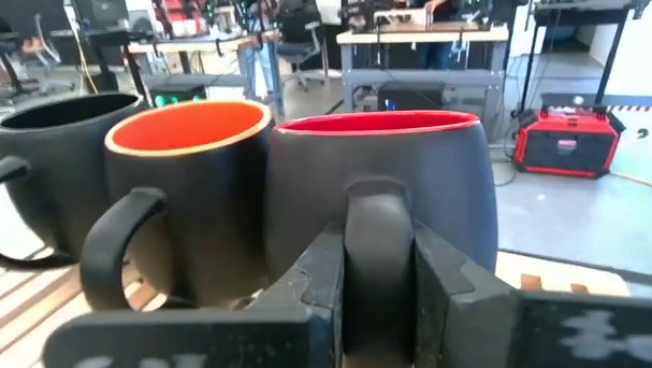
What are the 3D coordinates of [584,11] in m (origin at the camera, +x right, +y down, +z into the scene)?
(1.758, -1.171, 2.307)

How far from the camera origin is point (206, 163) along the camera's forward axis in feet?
0.529

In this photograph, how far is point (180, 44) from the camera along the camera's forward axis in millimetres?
3144

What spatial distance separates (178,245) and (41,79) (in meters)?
6.399

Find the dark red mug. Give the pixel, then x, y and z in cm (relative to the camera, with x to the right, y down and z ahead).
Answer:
(382, 173), at (1.7, -0.3, 10.5)

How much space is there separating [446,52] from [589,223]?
5.973ft

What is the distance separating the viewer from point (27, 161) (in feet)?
0.655

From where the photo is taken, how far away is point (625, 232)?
5.783ft

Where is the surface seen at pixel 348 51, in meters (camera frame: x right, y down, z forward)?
(0.189, -1.115, 2.895)

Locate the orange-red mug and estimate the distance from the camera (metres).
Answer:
[189, 173], 0.160 metres

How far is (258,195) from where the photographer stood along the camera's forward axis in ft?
0.585

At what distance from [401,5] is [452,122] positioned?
3341 mm

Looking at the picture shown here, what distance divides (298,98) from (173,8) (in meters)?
1.561

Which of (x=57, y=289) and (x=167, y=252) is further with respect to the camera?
(x=57, y=289)

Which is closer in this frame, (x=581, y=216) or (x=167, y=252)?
(x=167, y=252)

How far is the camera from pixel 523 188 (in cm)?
217.7

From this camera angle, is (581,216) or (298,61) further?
(298,61)

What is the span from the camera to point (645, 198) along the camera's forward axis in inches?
78.76

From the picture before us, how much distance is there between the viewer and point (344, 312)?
8.4 cm
